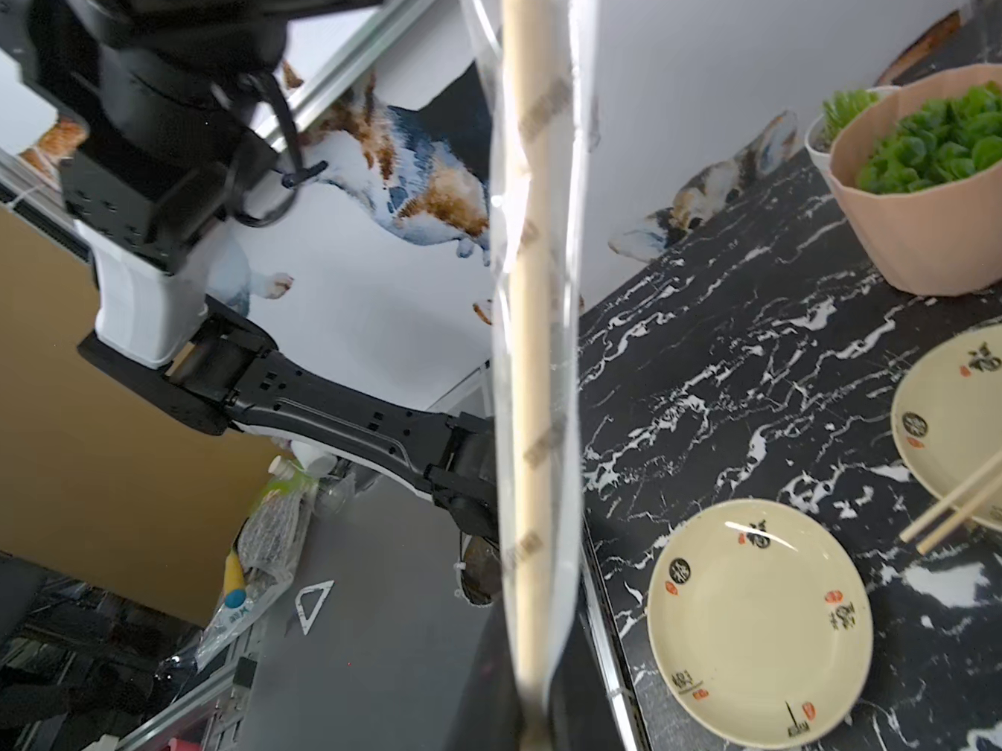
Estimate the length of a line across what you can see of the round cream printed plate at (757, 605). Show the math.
Physical span: about 14.7 cm
Edges: (654, 653), (865, 595)
Apparent span = sqrt((865 - 654)^2 + (653 - 595)^2) = 219 px
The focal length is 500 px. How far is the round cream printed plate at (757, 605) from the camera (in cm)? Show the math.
Depth = focal length * physical span / apparent span = 500 * 14.7 / 219 = 33.6 cm
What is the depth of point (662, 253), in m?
0.748
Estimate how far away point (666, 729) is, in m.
0.349
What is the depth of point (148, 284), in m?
0.267
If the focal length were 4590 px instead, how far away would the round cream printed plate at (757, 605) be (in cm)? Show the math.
Depth = focal length * physical span / apparent span = 4590 * 14.7 / 219 = 308.1 cm
